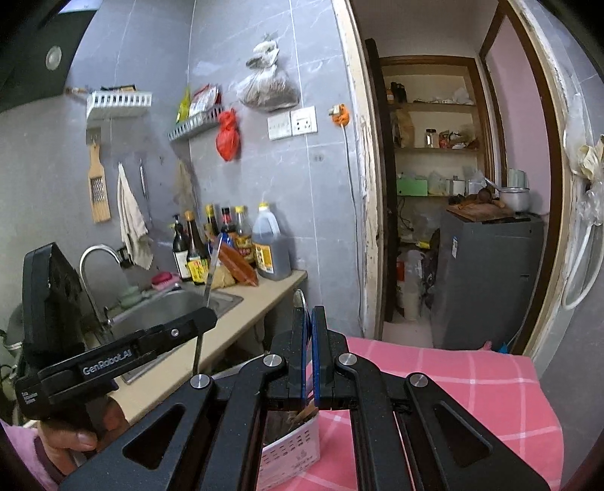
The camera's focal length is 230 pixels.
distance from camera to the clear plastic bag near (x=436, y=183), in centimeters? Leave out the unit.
157.7

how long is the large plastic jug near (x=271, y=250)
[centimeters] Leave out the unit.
25.9

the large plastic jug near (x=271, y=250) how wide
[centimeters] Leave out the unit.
10.9

